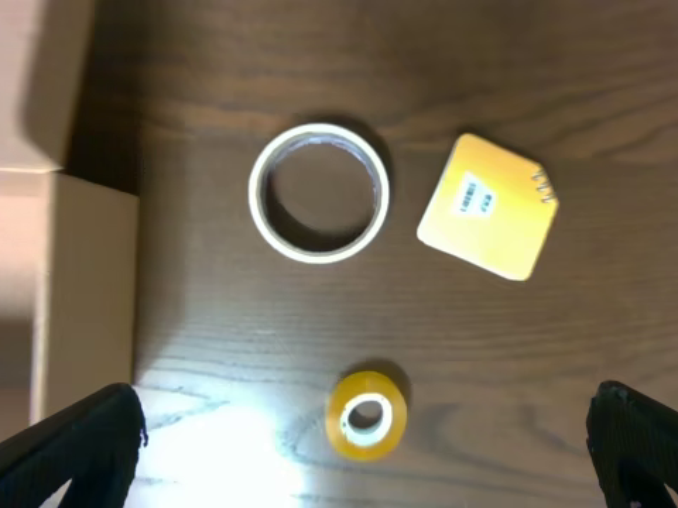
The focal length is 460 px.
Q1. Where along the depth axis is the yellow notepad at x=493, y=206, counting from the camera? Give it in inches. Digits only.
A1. 12.2

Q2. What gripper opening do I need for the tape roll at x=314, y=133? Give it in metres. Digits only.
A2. 0.090

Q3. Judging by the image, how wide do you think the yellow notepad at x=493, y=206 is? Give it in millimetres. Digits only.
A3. 81

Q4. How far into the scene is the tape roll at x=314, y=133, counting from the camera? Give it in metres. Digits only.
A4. 0.298

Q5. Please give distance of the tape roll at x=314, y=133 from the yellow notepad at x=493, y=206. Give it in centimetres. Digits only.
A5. 12.9

